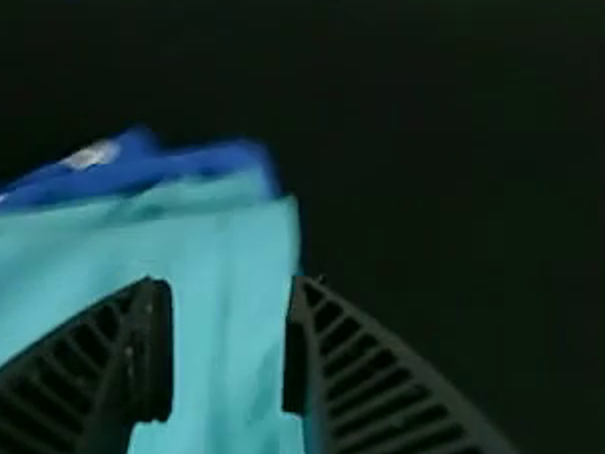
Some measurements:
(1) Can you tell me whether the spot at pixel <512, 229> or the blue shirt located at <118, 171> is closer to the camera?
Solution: the blue shirt located at <118, 171>
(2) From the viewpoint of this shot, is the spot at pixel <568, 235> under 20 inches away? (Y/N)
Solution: Y
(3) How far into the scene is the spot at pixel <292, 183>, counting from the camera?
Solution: 12.3 inches
